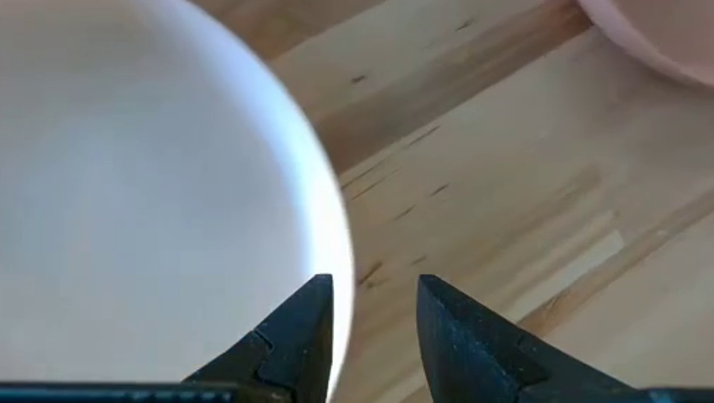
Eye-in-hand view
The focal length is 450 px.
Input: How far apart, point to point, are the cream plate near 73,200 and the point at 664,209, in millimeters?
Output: About 228mm
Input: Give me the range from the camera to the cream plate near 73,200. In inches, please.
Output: About 5.3in
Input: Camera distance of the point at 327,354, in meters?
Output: About 0.086m
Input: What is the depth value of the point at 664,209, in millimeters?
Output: About 198mm
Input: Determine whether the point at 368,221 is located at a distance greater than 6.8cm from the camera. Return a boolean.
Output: True
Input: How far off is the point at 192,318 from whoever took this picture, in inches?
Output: About 5.8in
